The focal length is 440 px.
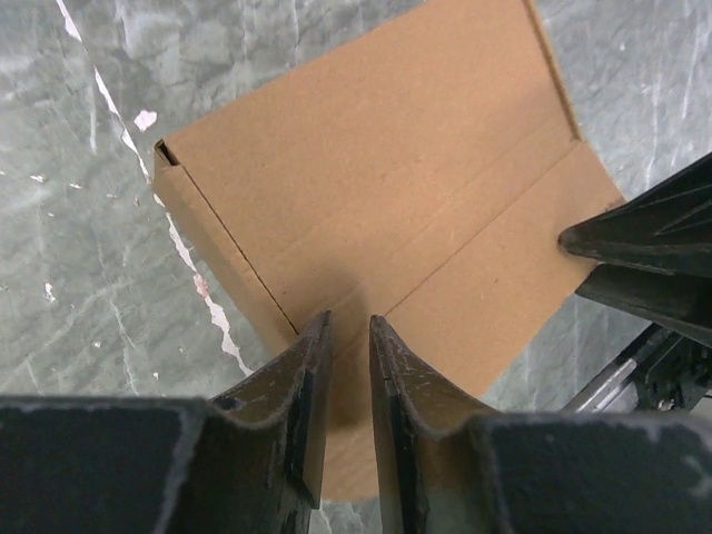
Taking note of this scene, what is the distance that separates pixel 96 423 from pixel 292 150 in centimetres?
12.5

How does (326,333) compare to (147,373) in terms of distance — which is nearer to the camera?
(326,333)

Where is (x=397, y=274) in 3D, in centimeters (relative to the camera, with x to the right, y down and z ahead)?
(1.6, 0.2, 16.5)

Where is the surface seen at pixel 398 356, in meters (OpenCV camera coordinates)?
(0.011, 0.021, 0.108)

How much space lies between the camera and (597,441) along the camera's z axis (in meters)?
0.031

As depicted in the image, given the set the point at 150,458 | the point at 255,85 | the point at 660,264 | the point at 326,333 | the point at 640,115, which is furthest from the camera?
the point at 640,115

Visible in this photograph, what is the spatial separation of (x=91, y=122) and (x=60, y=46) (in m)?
0.028

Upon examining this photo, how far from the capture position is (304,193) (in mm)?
148

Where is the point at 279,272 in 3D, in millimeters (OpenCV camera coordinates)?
(-25, 1, 144)

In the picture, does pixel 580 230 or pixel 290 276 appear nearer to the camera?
pixel 290 276

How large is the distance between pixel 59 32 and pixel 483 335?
0.196 m

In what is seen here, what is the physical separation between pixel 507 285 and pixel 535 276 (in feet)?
0.055

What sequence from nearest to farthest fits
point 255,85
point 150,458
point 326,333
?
point 150,458 < point 326,333 < point 255,85

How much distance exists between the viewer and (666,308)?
0.175 meters

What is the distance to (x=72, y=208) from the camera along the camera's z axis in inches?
6.28

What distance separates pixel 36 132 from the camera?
0.153 meters

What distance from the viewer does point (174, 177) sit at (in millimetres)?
129

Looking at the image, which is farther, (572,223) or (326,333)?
(572,223)

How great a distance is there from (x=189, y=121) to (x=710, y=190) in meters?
0.208

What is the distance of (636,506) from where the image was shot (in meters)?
0.029

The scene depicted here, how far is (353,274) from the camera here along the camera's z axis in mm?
157

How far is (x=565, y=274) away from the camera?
20.1 centimetres

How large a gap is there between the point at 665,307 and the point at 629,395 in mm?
207
